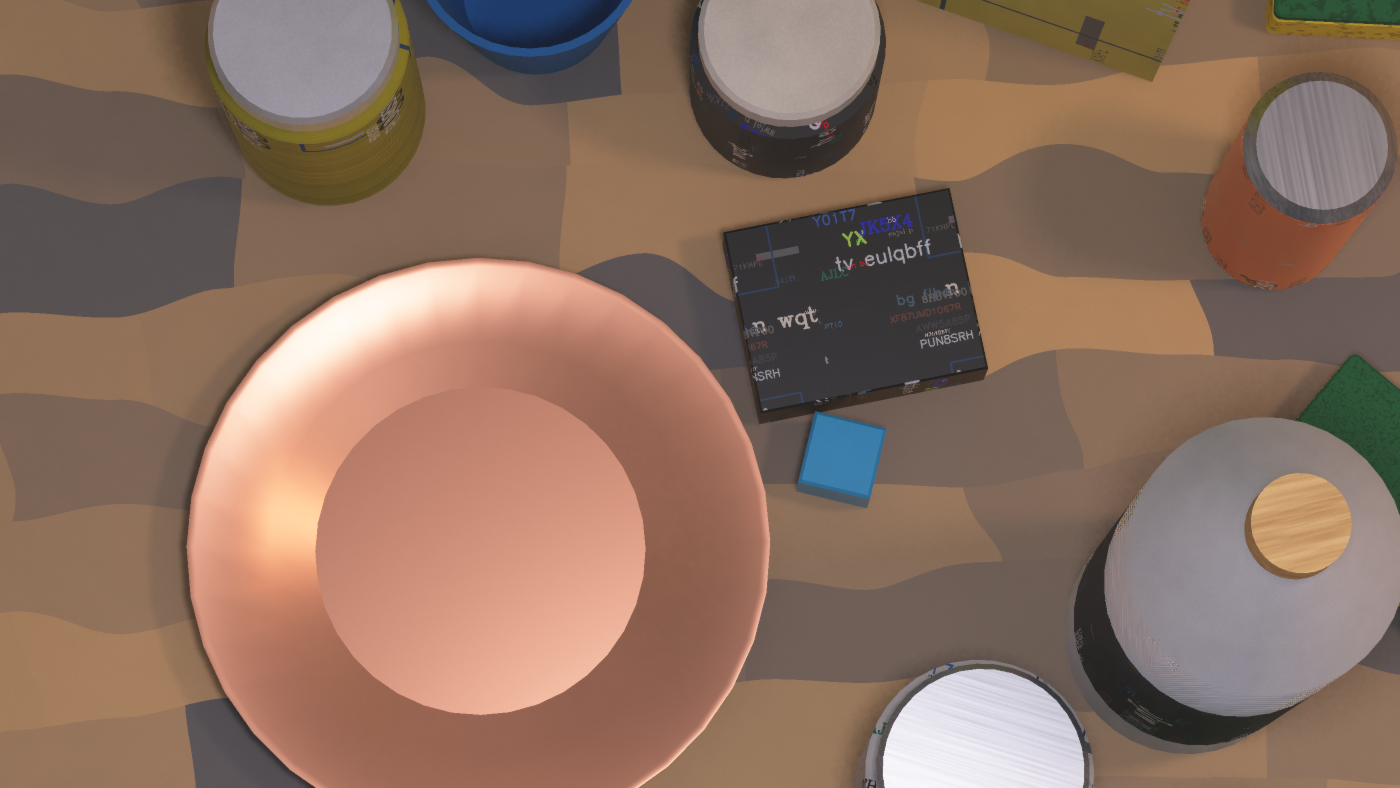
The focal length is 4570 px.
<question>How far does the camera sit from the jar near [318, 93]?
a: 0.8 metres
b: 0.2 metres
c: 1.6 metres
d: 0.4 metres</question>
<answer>c: 1.6 metres</answer>
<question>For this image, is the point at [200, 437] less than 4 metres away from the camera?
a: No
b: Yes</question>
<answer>b: Yes</answer>
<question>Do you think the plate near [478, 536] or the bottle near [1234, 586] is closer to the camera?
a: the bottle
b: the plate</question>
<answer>a: the bottle</answer>
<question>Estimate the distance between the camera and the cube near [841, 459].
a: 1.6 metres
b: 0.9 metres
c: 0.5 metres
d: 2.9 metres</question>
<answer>a: 1.6 metres</answer>
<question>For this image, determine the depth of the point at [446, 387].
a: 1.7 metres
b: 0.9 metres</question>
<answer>a: 1.7 metres</answer>
